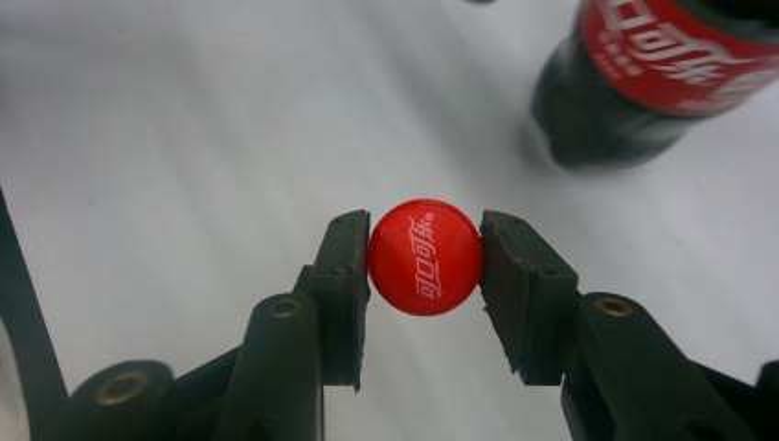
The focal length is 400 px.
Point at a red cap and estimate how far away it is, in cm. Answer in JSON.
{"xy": [425, 258], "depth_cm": 9.6}
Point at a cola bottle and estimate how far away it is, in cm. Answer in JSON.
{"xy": [660, 61], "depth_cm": 11.4}
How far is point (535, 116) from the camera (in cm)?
19.3
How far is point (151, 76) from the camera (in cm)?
20.8
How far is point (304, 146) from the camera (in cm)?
19.7
